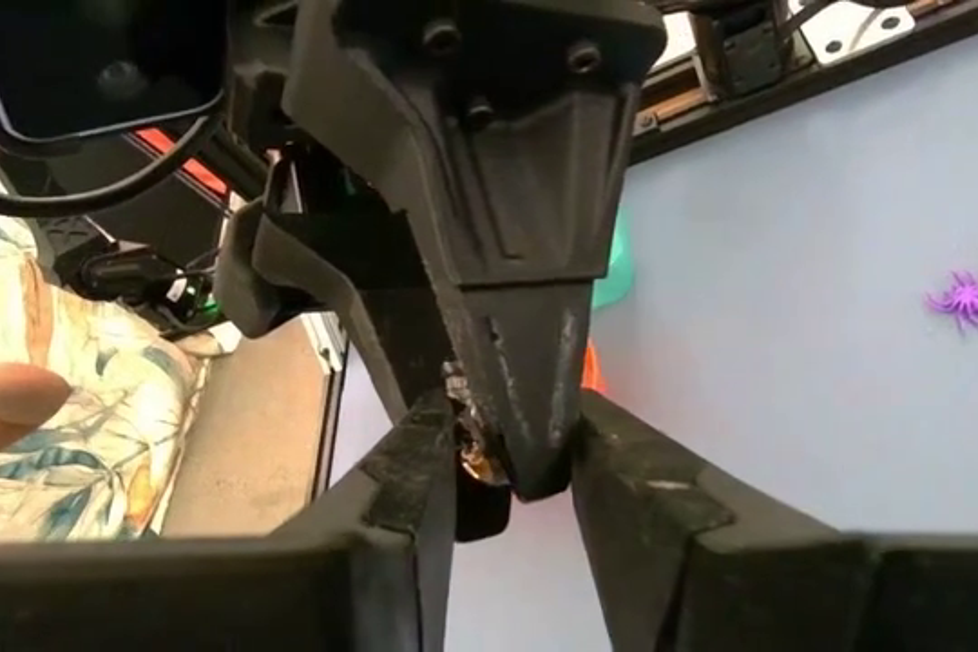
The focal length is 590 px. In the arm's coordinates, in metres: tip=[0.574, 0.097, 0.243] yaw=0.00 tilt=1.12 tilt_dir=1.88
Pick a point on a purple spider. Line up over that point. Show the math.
Purple spider: pixel (969, 301)
Where the gripper would land: (508, 424)
Gap right in the picture ≈ 0.140 m
Gap up in the picture ≈ 0.130 m
Picture right, in the arm's axes = (cos(yaw), sin(yaw)) = (cos(0.00), sin(0.00)) = (1.000, 0.000)
Picture up, in the arm's axes = (-sin(yaw), cos(yaw)) = (0.000, 1.000)
Move = gap right × picture right + gap up × picture up = 0.140 × (1.000, 0.000) + 0.130 × (0.000, 1.000) = (0.140, 0.130) m
Goal = tip + move = (0.574, 0.097) + (0.140, 0.130) = (0.714, 0.227) m
Distance to move = √(0.140² + 0.130²) = 0.191 m
Lined up before the move (within 0.02 m)? 0.191 ≥ 0.02, so no
